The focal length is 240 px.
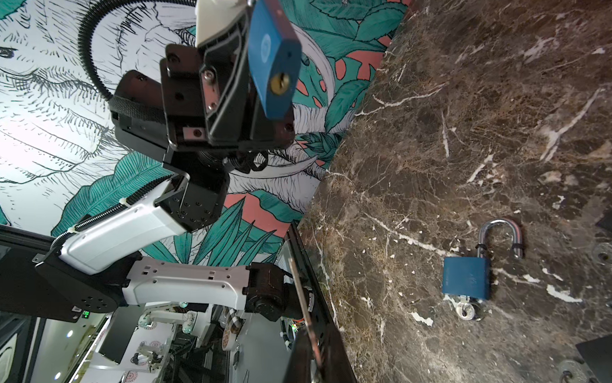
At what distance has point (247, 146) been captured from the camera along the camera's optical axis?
0.195m

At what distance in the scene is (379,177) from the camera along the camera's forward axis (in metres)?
0.457

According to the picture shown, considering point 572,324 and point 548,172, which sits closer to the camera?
point 572,324

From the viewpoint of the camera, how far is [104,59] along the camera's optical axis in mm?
549

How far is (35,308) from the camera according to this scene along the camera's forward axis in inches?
24.82

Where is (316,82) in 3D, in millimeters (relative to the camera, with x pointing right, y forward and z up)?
(32, 667, 279)

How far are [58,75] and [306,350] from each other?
75.5cm

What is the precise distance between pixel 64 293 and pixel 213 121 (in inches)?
14.74

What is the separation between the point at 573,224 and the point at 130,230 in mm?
473

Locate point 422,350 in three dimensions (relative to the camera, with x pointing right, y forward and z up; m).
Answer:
(0.137, 0.261, -0.175)

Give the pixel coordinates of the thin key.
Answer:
[302,301]

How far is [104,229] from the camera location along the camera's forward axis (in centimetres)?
31.8

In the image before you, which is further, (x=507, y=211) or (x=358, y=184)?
(x=358, y=184)

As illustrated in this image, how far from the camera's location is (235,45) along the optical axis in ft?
0.501

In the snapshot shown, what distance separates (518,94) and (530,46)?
0.061 meters

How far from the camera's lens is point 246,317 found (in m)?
0.822

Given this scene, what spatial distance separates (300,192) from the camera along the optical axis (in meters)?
0.761

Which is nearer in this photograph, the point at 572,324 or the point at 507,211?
the point at 572,324
